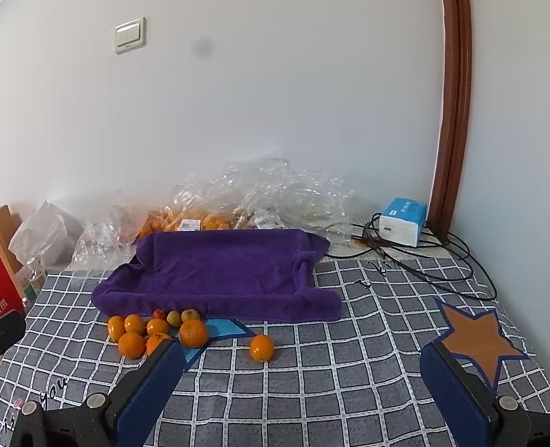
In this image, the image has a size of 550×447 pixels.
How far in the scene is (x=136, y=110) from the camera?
2.011 ft

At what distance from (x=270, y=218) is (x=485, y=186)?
498 millimetres

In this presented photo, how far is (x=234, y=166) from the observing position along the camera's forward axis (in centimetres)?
66.4

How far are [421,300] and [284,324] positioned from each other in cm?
22.8

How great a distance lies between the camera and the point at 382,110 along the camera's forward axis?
61.0cm

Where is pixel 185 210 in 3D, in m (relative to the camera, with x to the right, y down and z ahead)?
(-0.215, -0.035, 0.646)

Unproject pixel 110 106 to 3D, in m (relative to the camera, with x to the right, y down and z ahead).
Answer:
(-0.439, -0.325, 0.602)

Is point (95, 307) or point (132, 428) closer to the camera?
point (132, 428)

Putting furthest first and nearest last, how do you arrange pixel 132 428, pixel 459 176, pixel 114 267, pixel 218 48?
pixel 459 176
pixel 218 48
pixel 114 267
pixel 132 428

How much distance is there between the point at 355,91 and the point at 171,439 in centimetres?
73.0

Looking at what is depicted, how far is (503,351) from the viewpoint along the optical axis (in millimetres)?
271

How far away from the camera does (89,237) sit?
0.54 meters

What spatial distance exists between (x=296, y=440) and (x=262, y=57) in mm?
704

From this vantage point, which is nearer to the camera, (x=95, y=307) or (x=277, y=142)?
(x=95, y=307)

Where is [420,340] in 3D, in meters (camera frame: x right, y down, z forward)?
(0.199, 0.158, 0.320)

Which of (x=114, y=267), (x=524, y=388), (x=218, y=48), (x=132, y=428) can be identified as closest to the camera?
(x=132, y=428)

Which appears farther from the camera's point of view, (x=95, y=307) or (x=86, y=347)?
(x=95, y=307)

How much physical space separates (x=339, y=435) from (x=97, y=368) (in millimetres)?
334

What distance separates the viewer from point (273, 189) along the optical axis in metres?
0.63

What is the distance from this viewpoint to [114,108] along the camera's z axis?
1.986 ft

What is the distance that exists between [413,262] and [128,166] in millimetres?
734

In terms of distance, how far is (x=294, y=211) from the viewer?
0.62m

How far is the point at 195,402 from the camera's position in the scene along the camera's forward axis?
10.47 inches
